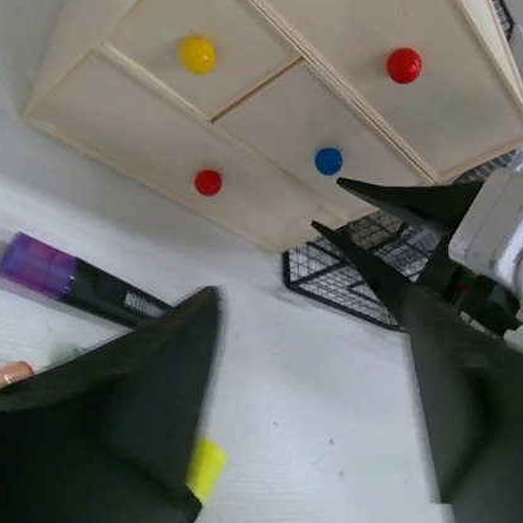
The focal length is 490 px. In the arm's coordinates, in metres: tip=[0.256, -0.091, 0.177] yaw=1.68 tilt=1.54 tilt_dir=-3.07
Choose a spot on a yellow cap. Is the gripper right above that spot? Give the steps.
Yellow cap: pixel (209, 460)
Where the gripper would land: (28, 409)
Error right in the image ≈ 0.105 m
Error up in the image ≈ -0.007 m
Image right, in the arm's axes = (cos(yaw), sin(yaw)) = (cos(1.68), sin(1.68)) = (-0.109, 0.994)
Image up, in the arm's axes = (-sin(yaw), cos(yaw)) = (-0.994, -0.109)
Move = error right * image right + error up * image up = 0.105 * (-0.109, 0.994) + (-0.007) * (-0.994, -0.109) = (-0.004, 0.105) m
Target = tip + move = (0.256, -0.091) + (-0.004, 0.105) = (0.252, 0.014) m
Distance to move = sqrt((-0.004)^2 + 0.105^2) = 0.105 m
Lined up (within 0.02 m)? 0.105 >= 0.02, so no
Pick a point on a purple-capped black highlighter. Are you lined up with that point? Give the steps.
Purple-capped black highlighter: pixel (32, 265)
Where the gripper would land: (28, 409)
Error right in the image ≈ -0.027 m
Error up in the image ≈ 0.063 m
Image right, in the arm's axes = (cos(yaw), sin(yaw)) = (cos(1.68), sin(1.68)) = (-0.109, 0.994)
Image up, in the arm's axes = (-sin(yaw), cos(yaw)) = (-0.994, -0.109)
Move = error right * image right + error up * image up = -0.027 * (-0.109, 0.994) + 0.063 * (-0.994, -0.109) = (-0.060, -0.034) m
Target = tip + move = (0.256, -0.091) + (-0.060, -0.034) = (0.196, -0.125) m
Distance to move = sqrt((-0.060)^2 + (-0.034)^2) = 0.069 m
Lined up (within 0.02 m)? 0.069 >= 0.02, so no
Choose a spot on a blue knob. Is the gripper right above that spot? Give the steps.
Blue knob: pixel (329, 161)
Where the gripper would land: (28, 409)
Error right in the image ≈ 0.085 m
Error up in the image ≈ 0.162 m
Image right, in the arm's axes = (cos(yaw), sin(yaw)) = (cos(1.68), sin(1.68)) = (-0.109, 0.994)
Image up, in the arm's axes = (-sin(yaw), cos(yaw)) = (-0.994, -0.109)
Move = error right * image right + error up * image up = 0.085 * (-0.109, 0.994) + 0.162 * (-0.994, -0.109) = (-0.170, 0.067) m
Target = tip + move = (0.256, -0.091) + (-0.170, 0.067) = (0.086, -0.024) m
Distance to move = sqrt((-0.170)^2 + 0.067^2) = 0.183 m
Lined up (within 0.02 m)? 0.183 >= 0.02, so no
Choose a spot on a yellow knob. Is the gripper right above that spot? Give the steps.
Yellow knob: pixel (198, 55)
Where the gripper would land: (28, 409)
Error right in the image ≈ -0.026 m, after correcting for the viewing angle (in raw pixels, the point is right of the landing spot)
Error up in the image ≈ 0.151 m
Image right, in the arm's axes = (cos(yaw), sin(yaw)) = (cos(1.68), sin(1.68)) = (-0.109, 0.994)
Image up, in the arm's axes = (-sin(yaw), cos(yaw)) = (-0.994, -0.109)
Move = error right * image right + error up * image up = -0.026 * (-0.109, 0.994) + 0.151 * (-0.994, -0.109) = (-0.147, -0.042) m
Target = tip + move = (0.256, -0.091) + (-0.147, -0.042) = (0.109, -0.133) m
Distance to move = sqrt((-0.147)^2 + (-0.042)^2) = 0.153 m
Lined up (within 0.02 m)? 0.153 >= 0.02, so no
